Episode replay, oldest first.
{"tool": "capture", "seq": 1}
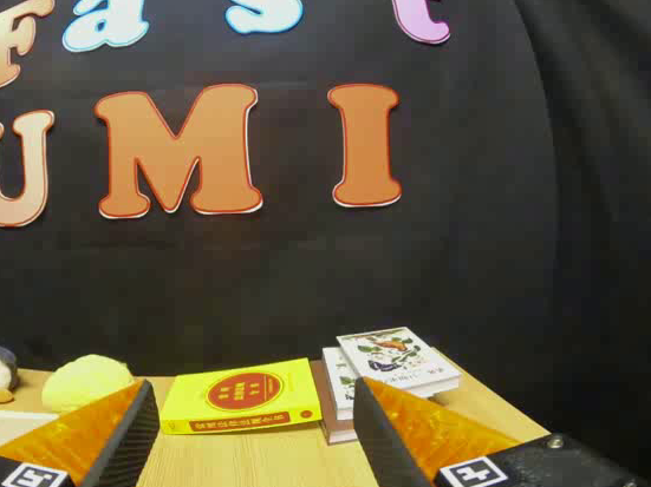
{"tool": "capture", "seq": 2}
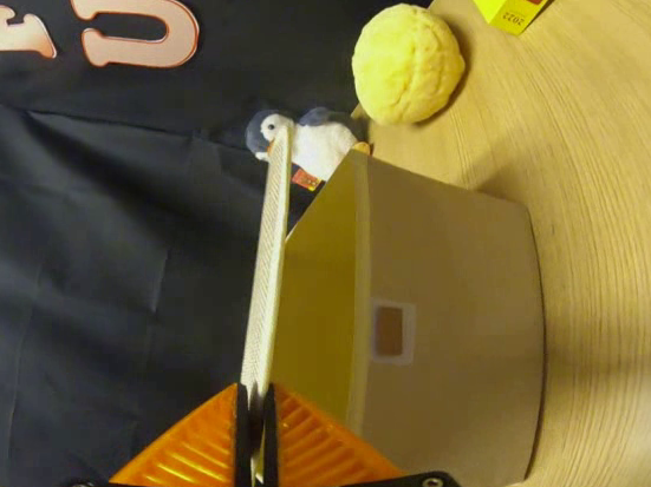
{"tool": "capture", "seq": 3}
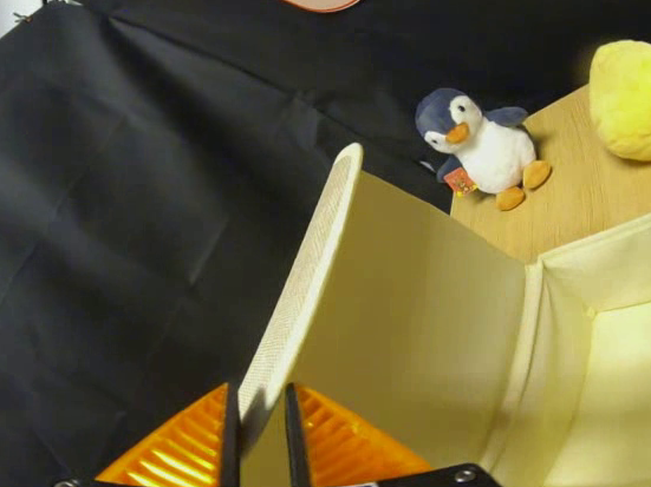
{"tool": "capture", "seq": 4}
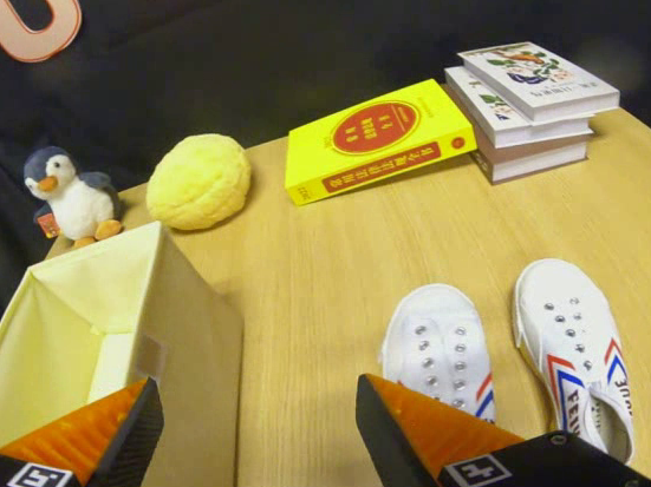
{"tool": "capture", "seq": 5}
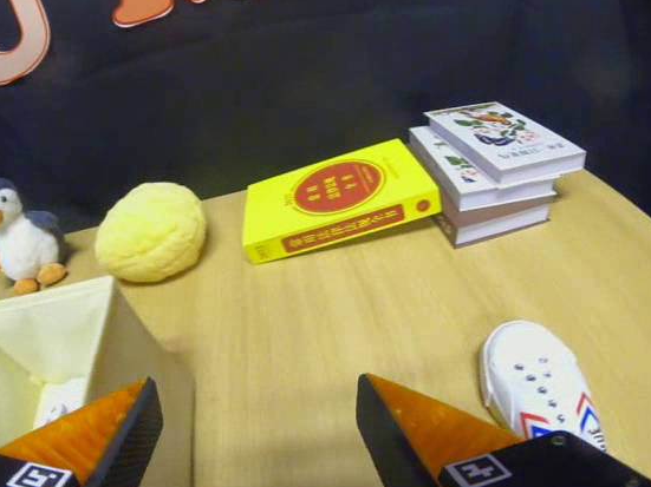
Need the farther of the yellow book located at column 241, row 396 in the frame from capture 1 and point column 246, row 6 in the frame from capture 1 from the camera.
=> point column 246, row 6 in the frame from capture 1
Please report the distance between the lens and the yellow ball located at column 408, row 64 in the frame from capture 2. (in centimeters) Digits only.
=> 37.8
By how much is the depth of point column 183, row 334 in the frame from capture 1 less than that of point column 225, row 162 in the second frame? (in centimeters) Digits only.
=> 32.2
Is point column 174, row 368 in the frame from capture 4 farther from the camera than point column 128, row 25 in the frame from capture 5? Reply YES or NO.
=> NO
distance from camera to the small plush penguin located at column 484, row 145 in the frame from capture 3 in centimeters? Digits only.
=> 54.3
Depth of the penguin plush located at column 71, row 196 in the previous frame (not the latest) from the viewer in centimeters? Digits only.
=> 58.1
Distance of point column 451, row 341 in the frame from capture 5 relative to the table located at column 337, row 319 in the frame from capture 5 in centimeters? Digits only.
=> 12.4
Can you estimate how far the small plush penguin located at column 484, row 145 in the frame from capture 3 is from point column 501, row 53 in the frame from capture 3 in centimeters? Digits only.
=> 29.2
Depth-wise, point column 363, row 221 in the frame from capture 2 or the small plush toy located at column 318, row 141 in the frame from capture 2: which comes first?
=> point column 363, row 221 in the frame from capture 2
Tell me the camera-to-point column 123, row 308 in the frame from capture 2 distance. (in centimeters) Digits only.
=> 93.8
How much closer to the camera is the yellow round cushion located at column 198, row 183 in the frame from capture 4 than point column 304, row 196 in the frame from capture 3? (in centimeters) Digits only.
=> 51.8
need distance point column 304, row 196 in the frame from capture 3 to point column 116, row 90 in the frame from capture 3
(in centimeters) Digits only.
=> 59.5
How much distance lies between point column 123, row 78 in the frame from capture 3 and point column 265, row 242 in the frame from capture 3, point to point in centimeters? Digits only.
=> 62.2
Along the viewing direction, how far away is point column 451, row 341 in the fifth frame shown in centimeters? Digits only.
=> 36.0
